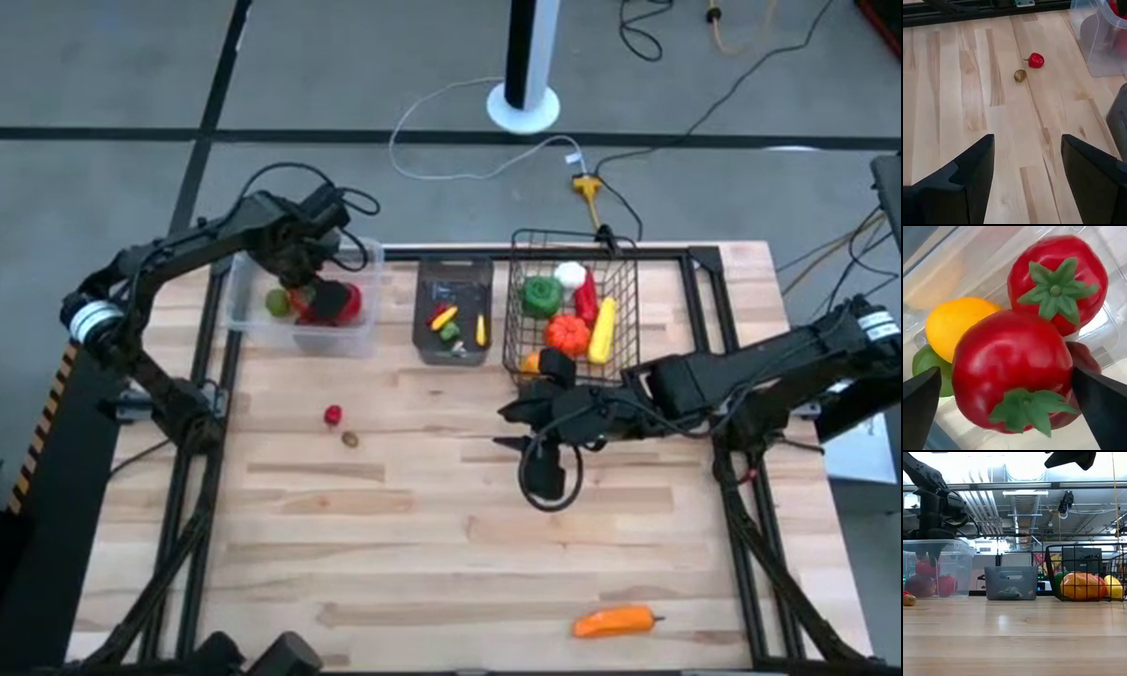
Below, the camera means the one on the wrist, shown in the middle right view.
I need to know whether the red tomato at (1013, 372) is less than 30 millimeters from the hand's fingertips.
Yes.

